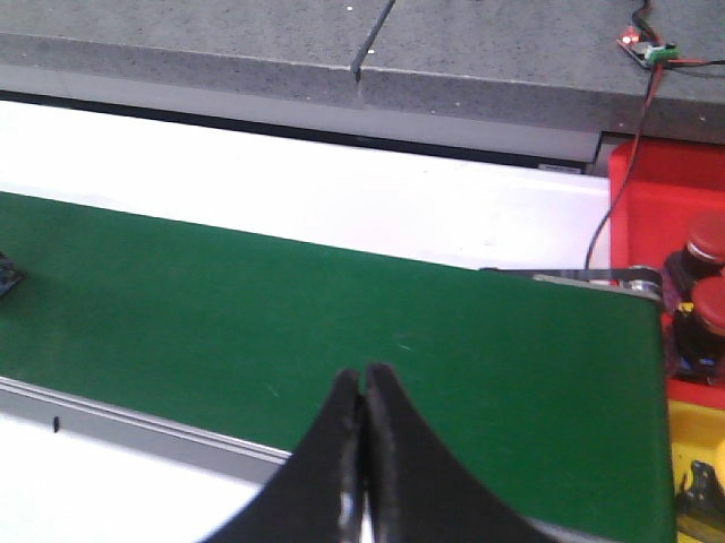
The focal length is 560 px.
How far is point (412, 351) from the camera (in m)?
0.339
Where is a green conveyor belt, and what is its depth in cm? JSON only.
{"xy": [212, 328], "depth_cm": 36.1}
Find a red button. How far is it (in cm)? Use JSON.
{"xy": [708, 293], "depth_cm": 33.8}
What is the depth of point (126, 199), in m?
0.556
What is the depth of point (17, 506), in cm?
36.8
